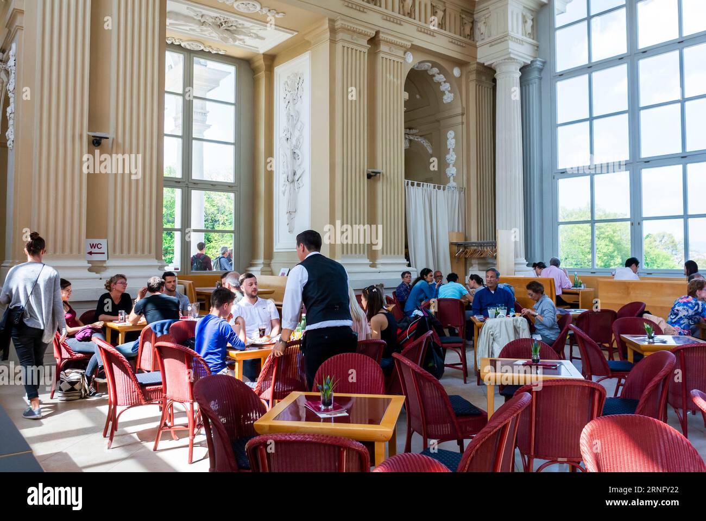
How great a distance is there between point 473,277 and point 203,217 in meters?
5.40

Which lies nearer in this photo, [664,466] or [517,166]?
[664,466]

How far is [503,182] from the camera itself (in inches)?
417

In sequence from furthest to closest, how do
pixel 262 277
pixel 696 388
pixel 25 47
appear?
pixel 262 277, pixel 25 47, pixel 696 388

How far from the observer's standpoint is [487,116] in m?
11.1

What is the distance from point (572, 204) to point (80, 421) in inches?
387

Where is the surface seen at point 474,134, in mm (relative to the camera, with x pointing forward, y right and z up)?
(10945, 2584, 2676)

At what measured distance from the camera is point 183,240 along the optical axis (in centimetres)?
978

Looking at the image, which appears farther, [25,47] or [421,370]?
[25,47]

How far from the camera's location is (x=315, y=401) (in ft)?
8.64

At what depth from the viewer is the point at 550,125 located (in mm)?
11102

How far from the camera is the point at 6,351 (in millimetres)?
5566

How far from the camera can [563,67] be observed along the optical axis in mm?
10852

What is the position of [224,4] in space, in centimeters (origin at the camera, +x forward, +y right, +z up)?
(830, -208, 414)

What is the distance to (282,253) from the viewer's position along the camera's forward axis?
31.9 feet

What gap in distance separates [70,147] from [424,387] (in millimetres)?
5480

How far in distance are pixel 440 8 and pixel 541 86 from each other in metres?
2.84

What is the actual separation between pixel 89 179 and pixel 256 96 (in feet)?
15.6

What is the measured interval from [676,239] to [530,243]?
2756 millimetres

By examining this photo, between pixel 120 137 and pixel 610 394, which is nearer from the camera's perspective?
pixel 610 394

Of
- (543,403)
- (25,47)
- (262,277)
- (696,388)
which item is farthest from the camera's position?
(262,277)

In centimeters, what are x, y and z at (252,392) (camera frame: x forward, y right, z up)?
(267, -52, -68)

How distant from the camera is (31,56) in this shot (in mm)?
6059
